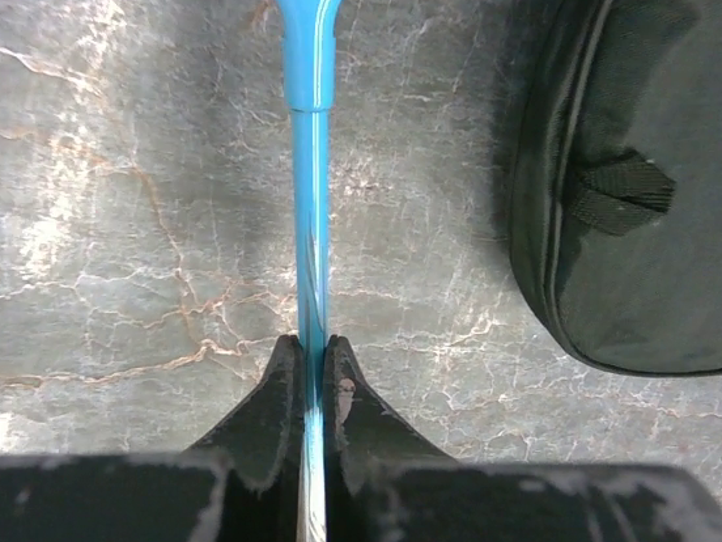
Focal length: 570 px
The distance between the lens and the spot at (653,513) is 0.033 metres.
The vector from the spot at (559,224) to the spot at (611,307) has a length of 0.045 metres.
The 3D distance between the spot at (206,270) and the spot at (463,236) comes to 0.088 metres.
